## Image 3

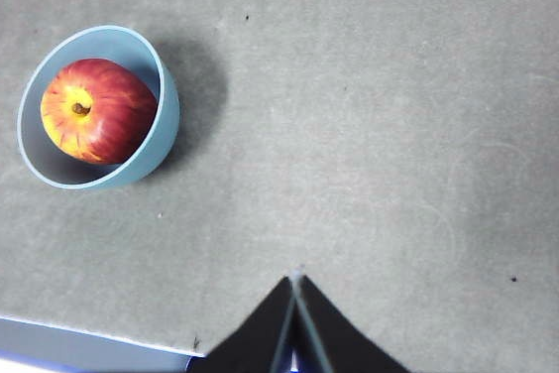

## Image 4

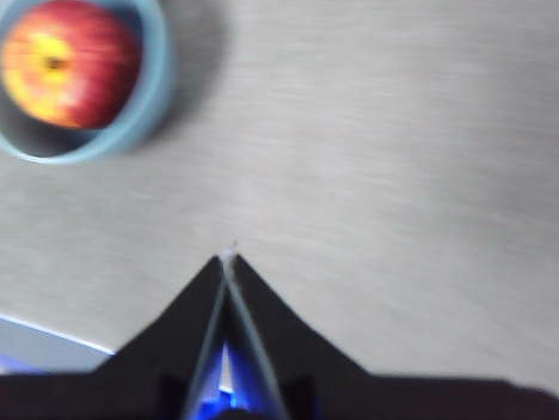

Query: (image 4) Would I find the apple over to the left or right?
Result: left
